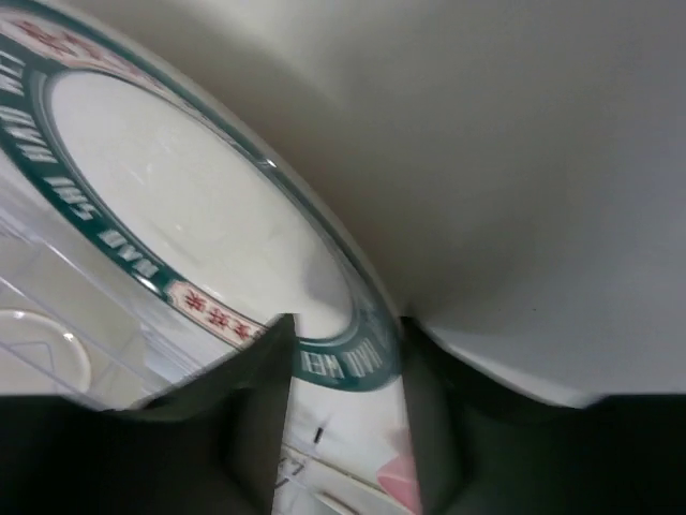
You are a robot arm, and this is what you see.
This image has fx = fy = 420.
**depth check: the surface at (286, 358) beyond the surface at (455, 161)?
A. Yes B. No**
A. Yes

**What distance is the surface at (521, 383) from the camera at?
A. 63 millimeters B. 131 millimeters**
B. 131 millimeters

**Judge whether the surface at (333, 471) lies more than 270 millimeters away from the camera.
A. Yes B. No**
A. Yes

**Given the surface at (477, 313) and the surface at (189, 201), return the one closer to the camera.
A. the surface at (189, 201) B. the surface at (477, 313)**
B. the surface at (477, 313)

